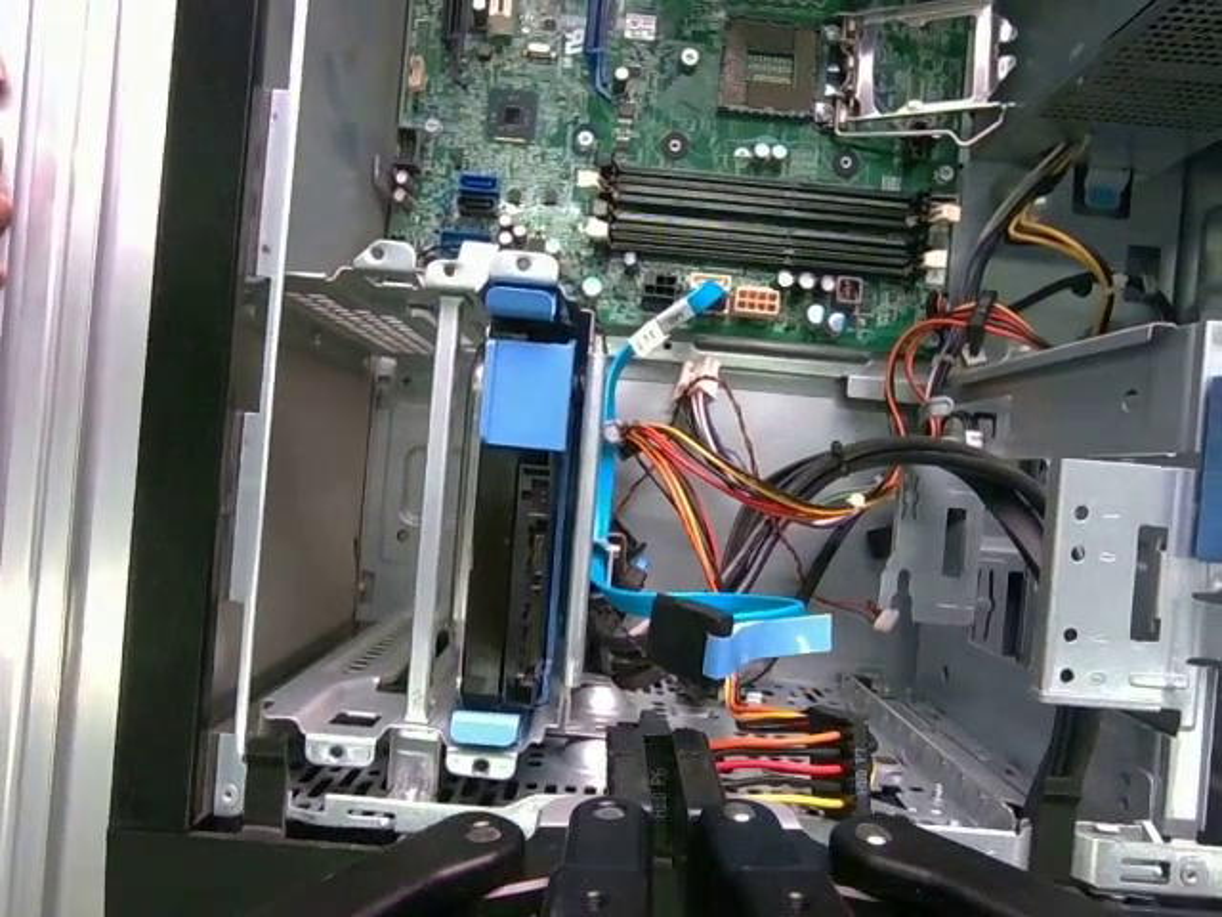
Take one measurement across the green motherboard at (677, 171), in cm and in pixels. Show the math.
Physical size ~ 24.3 cm
Edge pixels: (395, 166), (956, 177)
Apparent size = sqrt((956 - 395)**2 + (177 - 166)**2) = 561 px
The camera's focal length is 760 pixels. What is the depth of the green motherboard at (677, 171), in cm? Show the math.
Distance = focal length * physical size / apparent size = 760 * 24.3 / 561 = 32.9 cm
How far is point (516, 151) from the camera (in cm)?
32.8
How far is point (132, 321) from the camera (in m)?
0.345
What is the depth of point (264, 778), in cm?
17.7
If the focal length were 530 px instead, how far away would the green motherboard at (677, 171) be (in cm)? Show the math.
Distance = focal length * physical size / apparent size = 530 * 24.3 / 561 = 23.0 cm
